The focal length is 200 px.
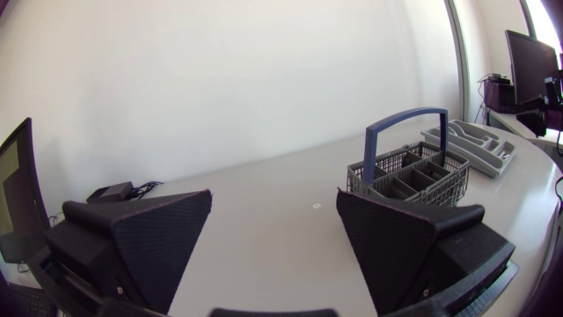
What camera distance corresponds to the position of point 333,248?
312 millimetres

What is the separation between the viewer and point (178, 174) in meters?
0.772

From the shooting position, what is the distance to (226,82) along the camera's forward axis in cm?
71.1

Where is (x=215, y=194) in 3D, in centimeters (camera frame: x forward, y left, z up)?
(60.1, 18.1, -16.0)

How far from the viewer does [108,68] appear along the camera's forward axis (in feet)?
1.957

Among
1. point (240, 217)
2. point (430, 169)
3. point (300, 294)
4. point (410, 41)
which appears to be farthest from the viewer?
point (410, 41)

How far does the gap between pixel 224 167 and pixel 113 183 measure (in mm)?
591

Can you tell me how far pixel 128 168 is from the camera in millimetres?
725

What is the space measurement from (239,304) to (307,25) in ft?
2.897

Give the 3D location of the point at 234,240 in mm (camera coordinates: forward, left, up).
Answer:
(385, 83, -207)

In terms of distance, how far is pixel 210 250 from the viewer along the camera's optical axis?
1.189 ft

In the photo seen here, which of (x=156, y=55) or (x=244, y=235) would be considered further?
(x=156, y=55)

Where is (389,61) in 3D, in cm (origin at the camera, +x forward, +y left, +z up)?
(79.0, -56.3, 40.0)

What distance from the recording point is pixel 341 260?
0.925ft

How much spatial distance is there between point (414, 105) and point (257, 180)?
91.9 cm

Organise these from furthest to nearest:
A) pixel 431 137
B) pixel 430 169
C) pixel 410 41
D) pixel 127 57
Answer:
1. pixel 410 41
2. pixel 127 57
3. pixel 431 137
4. pixel 430 169

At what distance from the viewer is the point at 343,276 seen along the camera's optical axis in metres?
0.250

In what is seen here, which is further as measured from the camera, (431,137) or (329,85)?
(329,85)

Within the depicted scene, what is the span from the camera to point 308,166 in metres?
0.664

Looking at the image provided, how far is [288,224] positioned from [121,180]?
0.813m

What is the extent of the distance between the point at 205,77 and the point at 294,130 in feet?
1.337

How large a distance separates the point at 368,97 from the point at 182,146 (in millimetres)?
831

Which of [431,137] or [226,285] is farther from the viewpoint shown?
[431,137]
